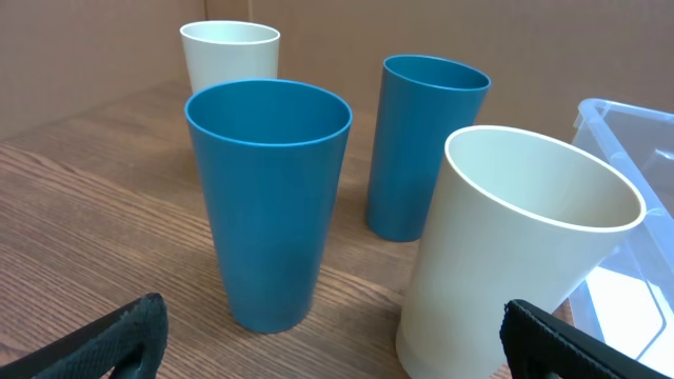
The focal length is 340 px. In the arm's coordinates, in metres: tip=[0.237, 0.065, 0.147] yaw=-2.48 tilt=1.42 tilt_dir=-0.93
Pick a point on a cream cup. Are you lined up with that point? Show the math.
Cream cup: pixel (517, 242)
Spot straight below the gripper: below the picture
Error right in the picture ≈ 0.077 m
Error up in the picture ≈ 0.045 m
Picture right, in the arm's axes = (cos(yaw), sin(yaw)) = (cos(-2.48), sin(-2.48)) = (-0.789, -0.614)
Picture up, in the arm's axes = (-sin(yaw), cos(yaw)) = (0.614, -0.789)
Move = error right * picture right + error up * picture up = 0.077 * (-0.789, -0.614) + 0.045 * (0.614, -0.789) = (-0.033, -0.083) m
New position = tip + move = (0.237, 0.065) + (-0.033, -0.083) = (0.204, -0.018) m
Length of the move = sqrt((-0.033)^2 + (-0.083)^2) = 0.089 m
Lined up (within 0.02 m)? 0.089 >= 0.02, so no
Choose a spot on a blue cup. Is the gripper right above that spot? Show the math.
Blue cup: pixel (268, 200)
Spot straight below the gripper: below the picture
Error right in the picture ≈ -0.031 m
Error up in the picture ≈ 0.080 m
Picture right, in the arm's axes = (cos(yaw), sin(yaw)) = (cos(-2.48), sin(-2.48)) = (-0.789, -0.614)
Picture up, in the arm's axes = (-sin(yaw), cos(yaw)) = (0.614, -0.789)
Move = error right * picture right + error up * picture up = -0.031 * (-0.789, -0.614) + 0.080 * (0.614, -0.789) = (0.074, -0.044) m
New position = tip + move = (0.237, 0.065) + (0.074, -0.044) = (0.311, 0.021) m
Length of the move = sqrt(0.074^2 + (-0.044)^2) = 0.086 m
Lined up (within 0.02 m)? 0.086 >= 0.02, so no
